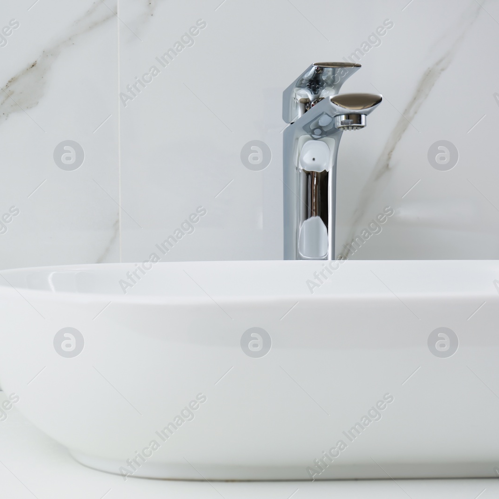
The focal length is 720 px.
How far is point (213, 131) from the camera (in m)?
0.697
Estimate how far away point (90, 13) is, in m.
0.686
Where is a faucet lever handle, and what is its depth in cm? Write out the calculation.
Location: (314, 87)
Endpoints: (282, 110), (353, 62)
Size in pixels = sqrt((353 - 282)**2 + (110 - 62)**2) = 86 px
Physical size ~ 7.6 cm
Depth = focal length * physical size / size in pixels = 720 * 7.6 / 86 = 63.6 cm
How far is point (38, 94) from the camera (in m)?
0.681
